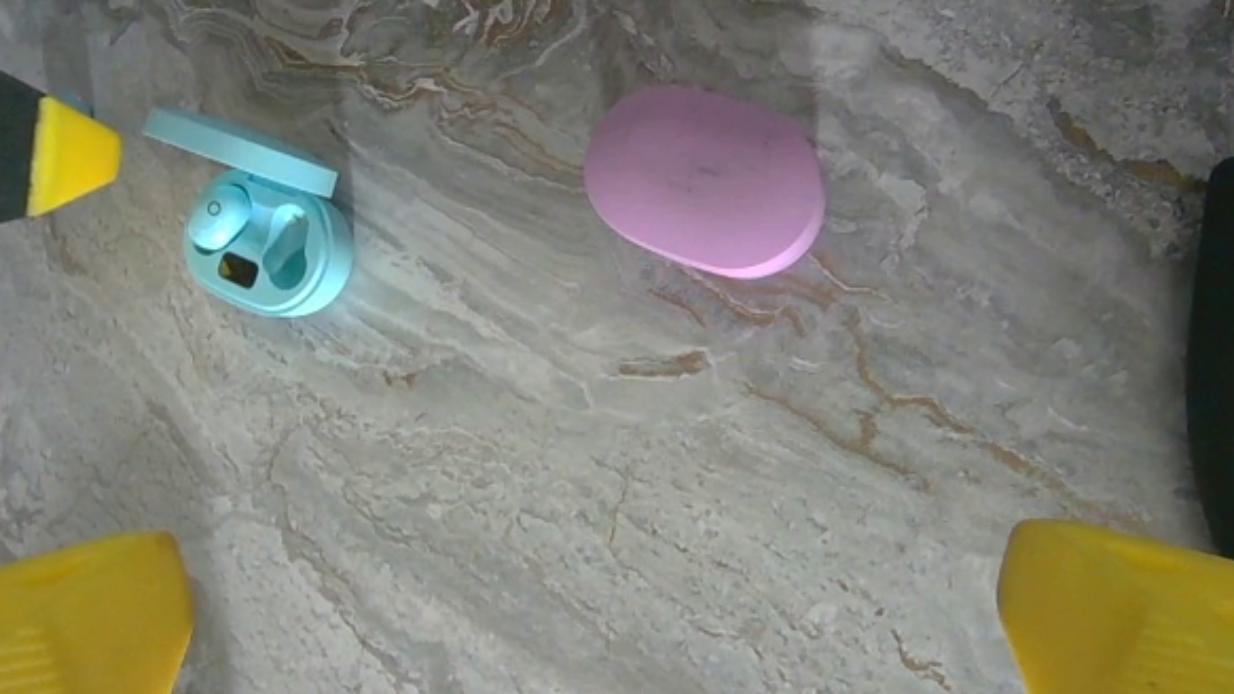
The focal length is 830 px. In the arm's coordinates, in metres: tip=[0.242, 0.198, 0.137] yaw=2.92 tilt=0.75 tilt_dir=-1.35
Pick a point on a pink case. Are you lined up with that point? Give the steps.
Pink case: pixel (699, 174)
Where the gripper would land if lowered vertically: (776, 497)
Gap right in the picture ~ -0.009 m
Gap up in the picture ~ 0.075 m
Picture right, in the arm's axes = (cos(yaw), sin(yaw)) = (cos(2.92), sin(2.92)) = (-0.976, 0.220)
Picture up, in the arm's axes = (-sin(yaw), cos(yaw)) = (-0.220, -0.976)
Move = gap right * picture right + gap up * picture up = -0.009 * (-0.976, 0.220) + 0.075 * (-0.220, -0.976) = (-0.008, -0.075) m
Goal = tip + move = (0.242, 0.198) + (-0.008, -0.075) = (0.234, 0.123) m
Length of the move = sqrt((-0.008)**2 + (-0.075)**2) = 0.075 m
Lined up (within 0.02 m)? 0.075 >= 0.02, so no
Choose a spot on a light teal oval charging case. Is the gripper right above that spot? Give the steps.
Light teal oval charging case: pixel (284, 265)
Where the gripper would land if lowered vertically: (776, 497)
Gap right in the picture ~ -0.137 m
Gap up in the picture ~ 0.067 m
Picture right, in the arm's axes = (cos(yaw), sin(yaw)) = (cos(2.92), sin(2.92)) = (-0.976, 0.220)
Picture up, in the arm's axes = (-sin(yaw), cos(yaw)) = (-0.220, -0.976)
Move = gap right * picture right + gap up * picture up = -0.137 * (-0.976, 0.220) + 0.067 * (-0.220, -0.976) = (0.119, -0.096) m
Goal = tip + move = (0.242, 0.198) + (0.119, -0.096) = (0.361, 0.102) m
Length of the move = sqrt(0.119**2 + (-0.096)**2) = 0.153 m
Lined up (within 0.02 m)? 0.153 >= 0.02, so no
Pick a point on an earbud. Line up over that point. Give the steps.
Earbud: pixel (219, 216)
Where the gripper would land if lowered vertically: (776, 497)
Gap right in the picture ~ -0.158 m
Gap up in the picture ~ 0.083 m
Picture right, in the arm's axes = (cos(yaw), sin(yaw)) = (cos(2.92), sin(2.92)) = (-0.976, 0.220)
Picture up, in the arm's axes = (-sin(yaw), cos(yaw)) = (-0.220, -0.976)
Move = gap right * picture right + gap up * picture up = -0.158 * (-0.976, 0.220) + 0.083 * (-0.220, -0.976) = (0.136, -0.116) m
Goal = tip + move = (0.242, 0.198) + (0.136, -0.116) = (0.378, 0.082) m
Length of the move = sqrt(0.136**2 + (-0.116)**2) = 0.179 m
Lined up before the move (within 0.02 m)? 0.179 >= 0.02, so no
